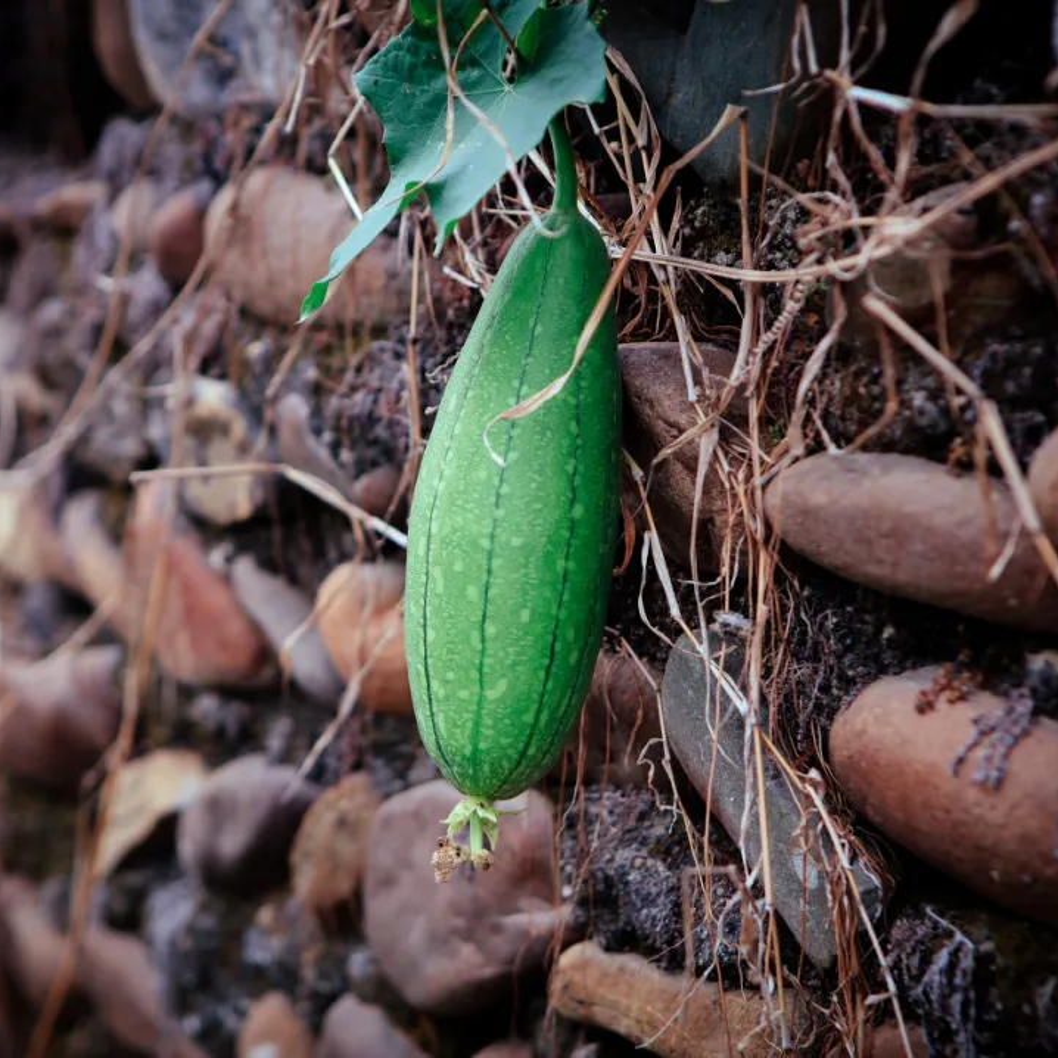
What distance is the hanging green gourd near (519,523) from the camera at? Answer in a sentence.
It's roughly 46.4 cm from the lens.
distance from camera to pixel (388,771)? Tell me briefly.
About 66.1 cm from the camera.
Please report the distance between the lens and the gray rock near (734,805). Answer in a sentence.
I'd say 50.8 cm.
